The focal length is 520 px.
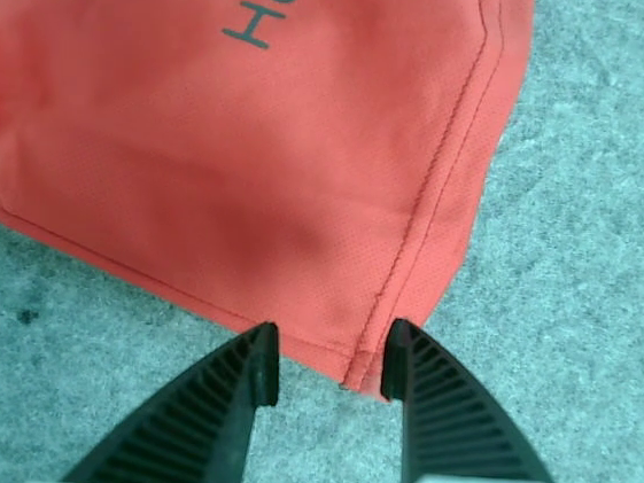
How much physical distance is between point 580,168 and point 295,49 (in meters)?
0.11

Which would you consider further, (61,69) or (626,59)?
(626,59)

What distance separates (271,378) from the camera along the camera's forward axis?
120 mm

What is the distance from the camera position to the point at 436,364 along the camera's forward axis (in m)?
0.11

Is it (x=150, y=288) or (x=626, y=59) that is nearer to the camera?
(x=150, y=288)

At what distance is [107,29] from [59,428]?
0.451 ft

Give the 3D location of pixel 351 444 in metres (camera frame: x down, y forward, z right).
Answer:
(0.071, 0.184, 0.011)

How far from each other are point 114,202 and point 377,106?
0.10 metres

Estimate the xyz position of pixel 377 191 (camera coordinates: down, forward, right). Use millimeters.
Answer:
(-17, 179, 19)

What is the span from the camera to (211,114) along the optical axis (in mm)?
178

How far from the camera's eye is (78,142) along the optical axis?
17.4cm

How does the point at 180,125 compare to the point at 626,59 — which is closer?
the point at 180,125

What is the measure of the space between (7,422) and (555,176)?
0.21 meters

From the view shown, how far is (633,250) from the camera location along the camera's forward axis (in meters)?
0.19

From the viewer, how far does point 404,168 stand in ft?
0.59

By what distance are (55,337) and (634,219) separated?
213mm

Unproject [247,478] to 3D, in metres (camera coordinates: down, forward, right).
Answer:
(0.082, 0.181, -0.026)

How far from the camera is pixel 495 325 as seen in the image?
0.19 meters

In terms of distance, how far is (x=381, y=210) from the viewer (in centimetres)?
17.8

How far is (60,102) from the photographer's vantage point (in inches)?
6.92

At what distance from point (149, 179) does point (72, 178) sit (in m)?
0.03
